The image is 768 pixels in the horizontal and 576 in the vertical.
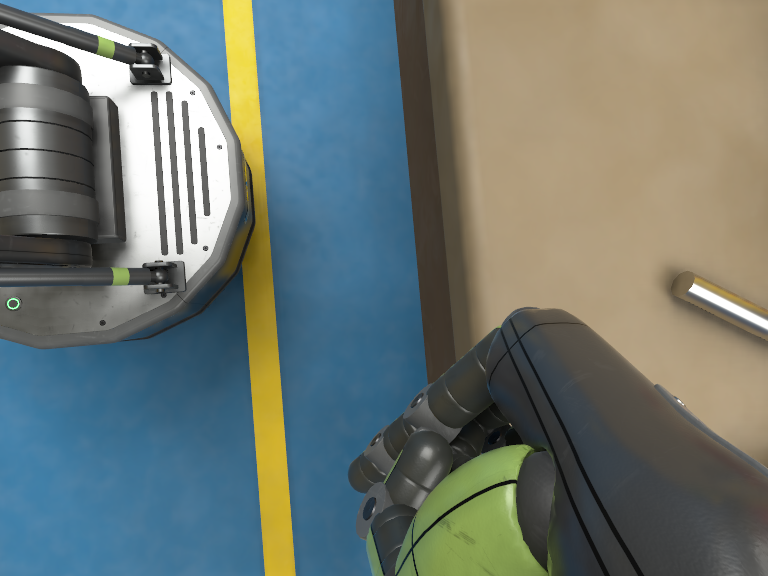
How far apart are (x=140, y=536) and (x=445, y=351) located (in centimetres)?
89.6

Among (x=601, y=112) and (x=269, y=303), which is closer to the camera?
(x=601, y=112)

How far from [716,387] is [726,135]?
0.151 meters

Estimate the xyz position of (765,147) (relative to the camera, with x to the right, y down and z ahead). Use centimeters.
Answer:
(23.5, -8.6, 29.1)

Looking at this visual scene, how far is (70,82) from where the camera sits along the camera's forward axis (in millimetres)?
637

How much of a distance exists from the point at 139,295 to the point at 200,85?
0.344 m

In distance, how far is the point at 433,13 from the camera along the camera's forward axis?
280 millimetres

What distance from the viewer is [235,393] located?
3.186 feet

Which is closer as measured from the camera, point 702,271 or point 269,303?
point 702,271

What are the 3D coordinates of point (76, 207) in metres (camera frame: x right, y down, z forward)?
(-0.405, -0.106, 0.624)

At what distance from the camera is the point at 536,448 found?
0.100m

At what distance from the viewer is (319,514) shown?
38.85 inches

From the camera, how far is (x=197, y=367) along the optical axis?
96.1 cm

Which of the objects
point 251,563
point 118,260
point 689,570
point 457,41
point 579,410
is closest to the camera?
point 689,570

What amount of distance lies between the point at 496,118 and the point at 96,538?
106.4 cm

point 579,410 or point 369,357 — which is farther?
point 369,357

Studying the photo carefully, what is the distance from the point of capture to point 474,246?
0.257m

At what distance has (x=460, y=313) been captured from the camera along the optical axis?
0.274m

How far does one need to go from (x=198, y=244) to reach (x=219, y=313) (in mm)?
270

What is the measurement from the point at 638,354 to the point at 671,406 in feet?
0.638

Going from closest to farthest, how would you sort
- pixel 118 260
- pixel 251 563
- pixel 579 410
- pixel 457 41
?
pixel 579 410, pixel 457 41, pixel 118 260, pixel 251 563

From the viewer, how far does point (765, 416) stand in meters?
0.280

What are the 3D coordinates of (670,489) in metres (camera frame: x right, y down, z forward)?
(0.042, 0.030, 0.070)
